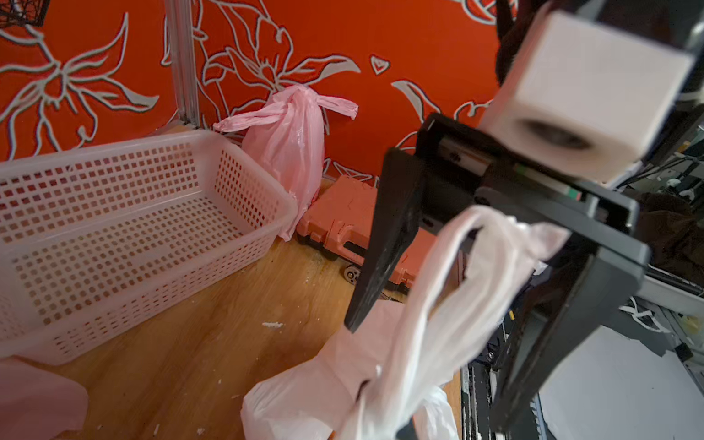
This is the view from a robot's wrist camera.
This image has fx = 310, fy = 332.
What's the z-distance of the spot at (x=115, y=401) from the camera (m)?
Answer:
Roughly 0.359 metres.
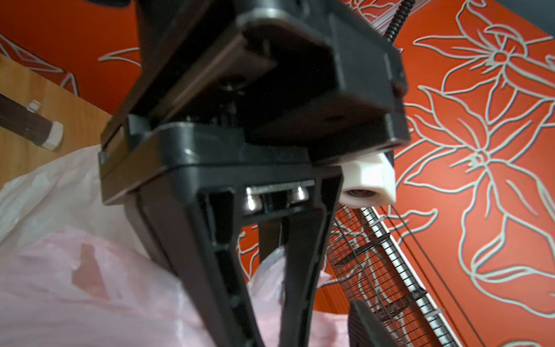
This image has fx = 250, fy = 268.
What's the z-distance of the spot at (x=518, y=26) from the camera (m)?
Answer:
Roughly 0.600 metres.
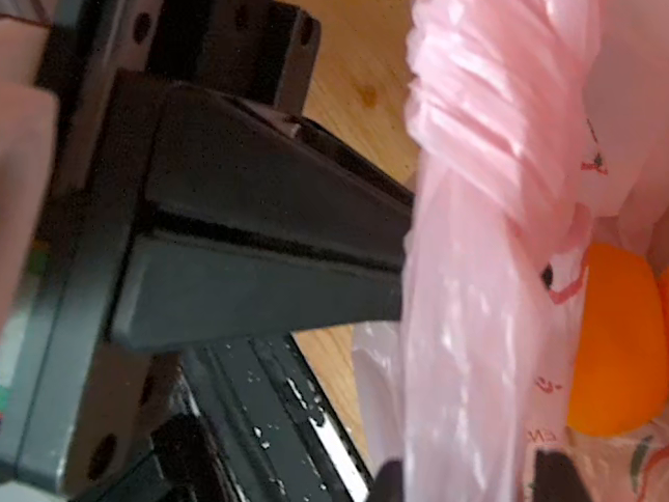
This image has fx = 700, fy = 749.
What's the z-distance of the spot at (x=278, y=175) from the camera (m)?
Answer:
Roughly 0.142 metres.
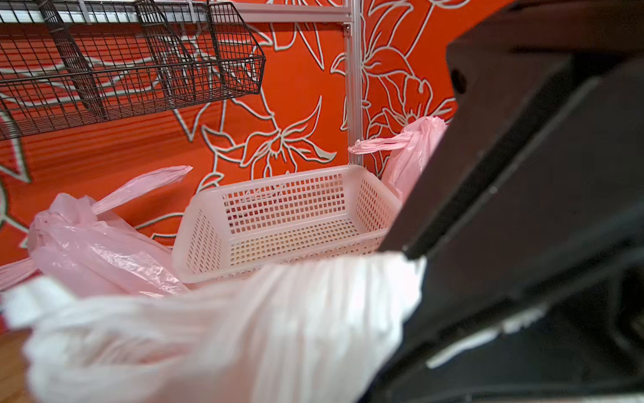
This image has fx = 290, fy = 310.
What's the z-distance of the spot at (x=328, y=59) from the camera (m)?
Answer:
Roughly 0.779 metres.
